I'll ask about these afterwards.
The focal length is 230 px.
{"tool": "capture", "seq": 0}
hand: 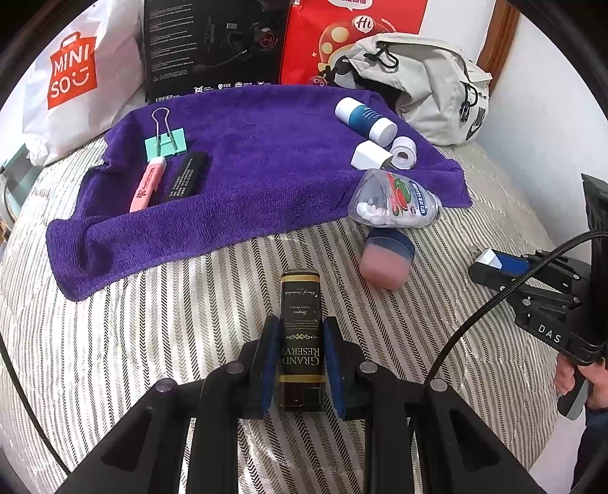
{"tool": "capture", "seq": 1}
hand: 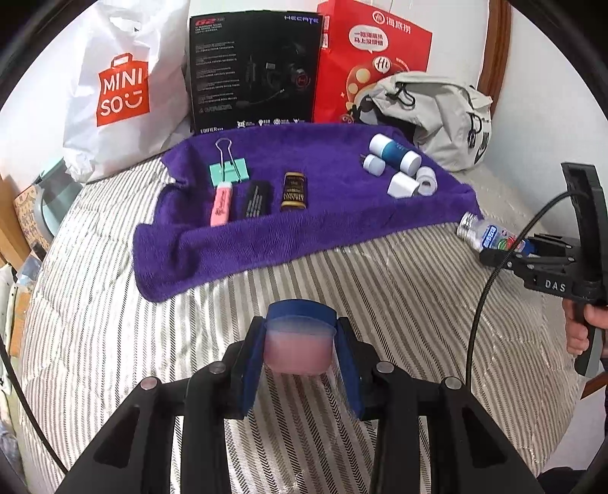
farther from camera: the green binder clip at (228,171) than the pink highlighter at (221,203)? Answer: yes
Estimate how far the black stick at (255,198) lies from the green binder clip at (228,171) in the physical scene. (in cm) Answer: 6.3
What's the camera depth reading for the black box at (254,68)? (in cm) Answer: 27.0
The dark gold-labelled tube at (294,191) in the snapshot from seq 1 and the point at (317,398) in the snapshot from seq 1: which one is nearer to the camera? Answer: point at (317,398) in the snapshot from seq 1
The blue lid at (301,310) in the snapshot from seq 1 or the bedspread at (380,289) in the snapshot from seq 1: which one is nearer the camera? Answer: blue lid
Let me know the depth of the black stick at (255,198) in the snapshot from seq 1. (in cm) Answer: 21.1
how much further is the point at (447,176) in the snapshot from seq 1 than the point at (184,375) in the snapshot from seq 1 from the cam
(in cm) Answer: 13.1
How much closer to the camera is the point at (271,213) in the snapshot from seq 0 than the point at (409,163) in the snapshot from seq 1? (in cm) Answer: 12.4
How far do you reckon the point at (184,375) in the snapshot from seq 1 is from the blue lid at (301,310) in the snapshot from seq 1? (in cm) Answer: 9.0
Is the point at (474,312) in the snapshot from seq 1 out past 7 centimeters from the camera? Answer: yes
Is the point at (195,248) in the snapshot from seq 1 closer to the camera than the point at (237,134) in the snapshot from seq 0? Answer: yes
